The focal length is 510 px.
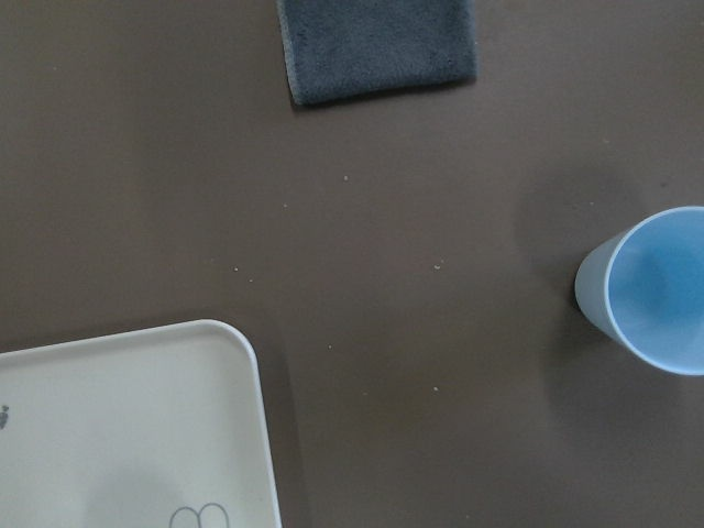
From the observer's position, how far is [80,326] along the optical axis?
0.361 metres

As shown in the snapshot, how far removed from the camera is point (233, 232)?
13.72 inches

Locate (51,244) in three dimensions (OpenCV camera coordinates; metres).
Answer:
(-0.218, -0.013, 0.367)

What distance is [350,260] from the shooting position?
1.104 ft

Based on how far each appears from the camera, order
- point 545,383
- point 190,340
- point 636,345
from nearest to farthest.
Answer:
1. point 636,345
2. point 545,383
3. point 190,340

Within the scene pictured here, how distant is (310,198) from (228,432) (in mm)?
166

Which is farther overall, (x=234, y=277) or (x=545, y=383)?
(x=234, y=277)

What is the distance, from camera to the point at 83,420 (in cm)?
35.5

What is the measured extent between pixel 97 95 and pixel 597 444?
41.1 cm

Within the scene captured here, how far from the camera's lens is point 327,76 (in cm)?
33.1

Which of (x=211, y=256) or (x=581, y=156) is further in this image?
(x=211, y=256)

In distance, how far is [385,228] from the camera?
334 millimetres

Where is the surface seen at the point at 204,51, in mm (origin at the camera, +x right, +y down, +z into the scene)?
(-105, -149, 357)

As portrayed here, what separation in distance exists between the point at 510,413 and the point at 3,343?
35.8cm

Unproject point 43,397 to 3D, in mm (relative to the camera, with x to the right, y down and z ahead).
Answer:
(-220, 96, 360)

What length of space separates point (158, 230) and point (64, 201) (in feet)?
0.251

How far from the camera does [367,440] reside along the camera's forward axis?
0.329 meters

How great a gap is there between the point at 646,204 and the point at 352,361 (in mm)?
208

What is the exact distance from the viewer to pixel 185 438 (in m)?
0.344

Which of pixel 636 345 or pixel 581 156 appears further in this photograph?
pixel 581 156

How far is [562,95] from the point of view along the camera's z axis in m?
0.323

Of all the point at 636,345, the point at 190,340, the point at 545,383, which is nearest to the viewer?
the point at 636,345

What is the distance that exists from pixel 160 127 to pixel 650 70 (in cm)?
32.6
